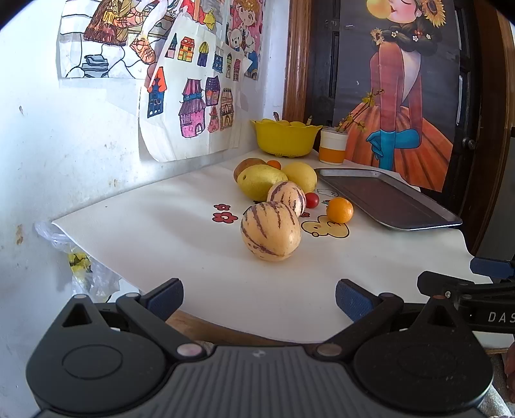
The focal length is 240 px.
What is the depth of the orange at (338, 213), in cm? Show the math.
Real span ≈ 3.4 cm
Endpoints: (336, 223), (343, 197)
Span in the image = √((343 - 336)² + (223 - 197)²) = 27 px
Distance = focal length · real span / span in the image = 240 · 3.4 / 27 = 30.2 cm
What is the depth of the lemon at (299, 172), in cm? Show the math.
Real span ≈ 5.5 cm
Endpoints: (288, 164), (316, 186)
Span in the image = √((316 - 288)² + (186 - 164)²) = 36 px
Distance = focal length · real span / span in the image = 240 · 5.5 / 36 = 36.7 cm
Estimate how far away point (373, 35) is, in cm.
69.0
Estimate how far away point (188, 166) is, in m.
0.429
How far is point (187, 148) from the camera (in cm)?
39.1
